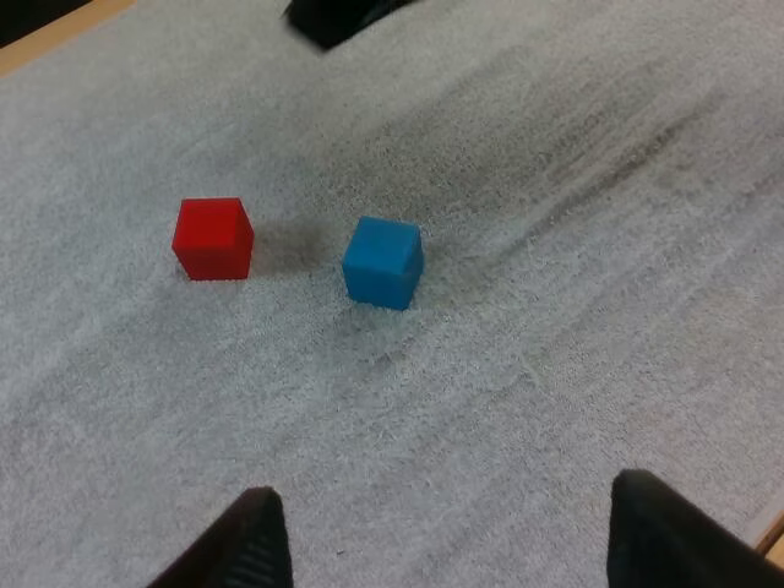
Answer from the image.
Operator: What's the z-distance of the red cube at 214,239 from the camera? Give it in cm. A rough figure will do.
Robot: 47 centimetres
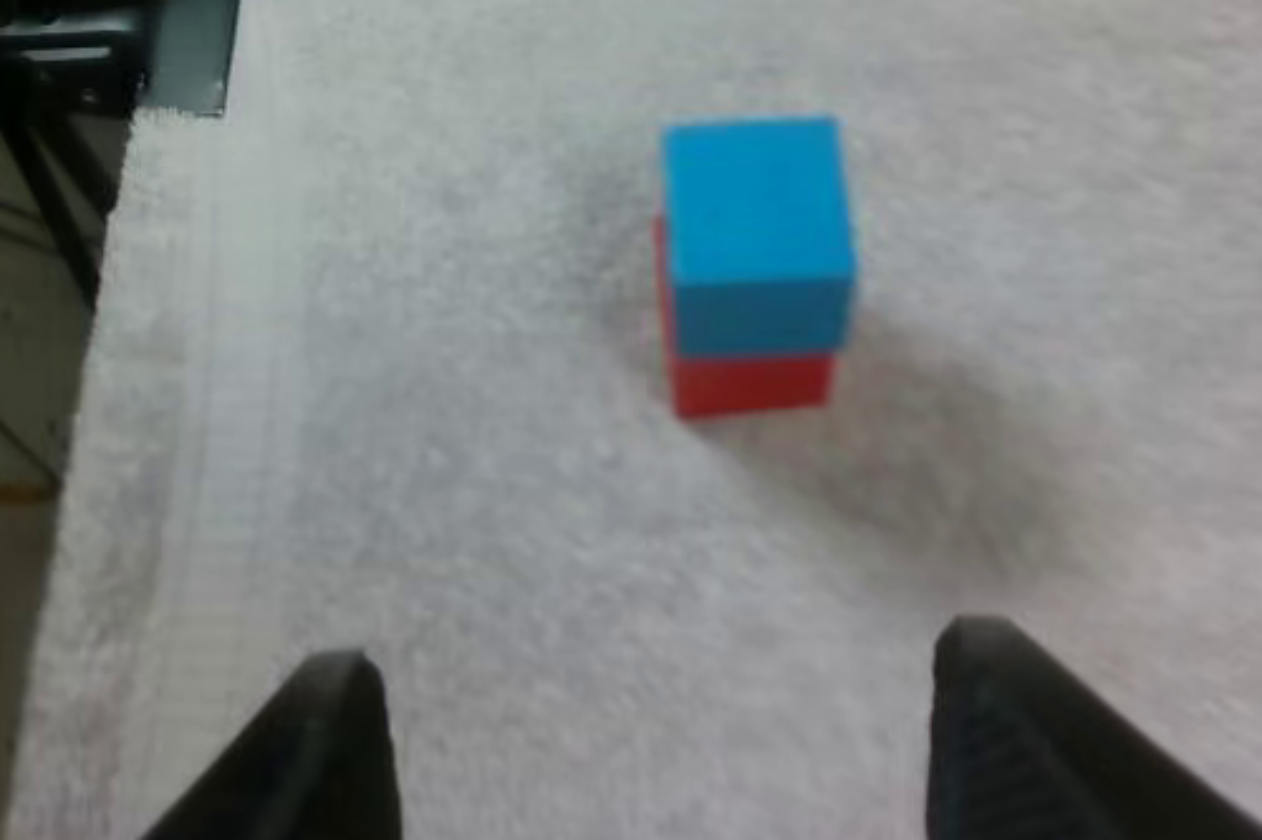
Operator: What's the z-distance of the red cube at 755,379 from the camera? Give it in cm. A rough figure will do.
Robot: 36 centimetres
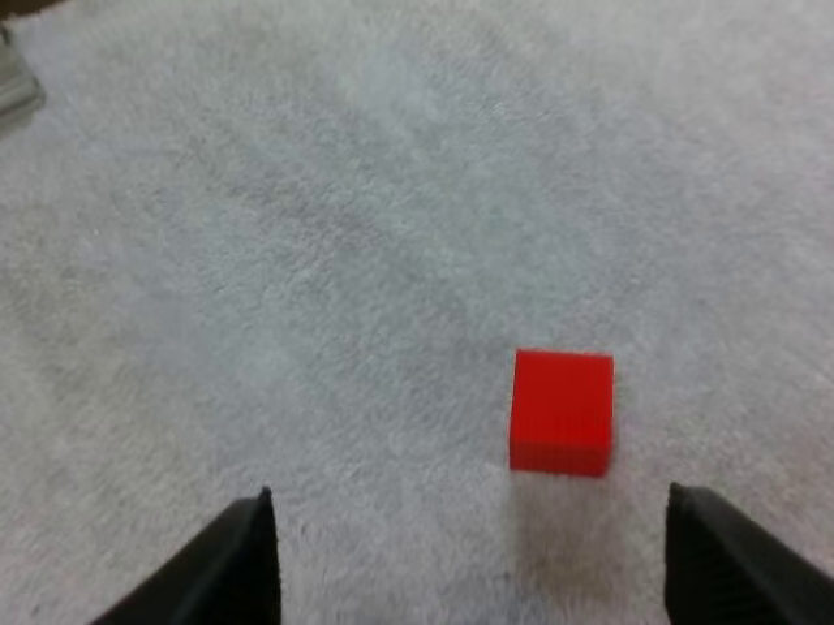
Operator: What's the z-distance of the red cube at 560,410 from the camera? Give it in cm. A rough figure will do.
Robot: 30 centimetres
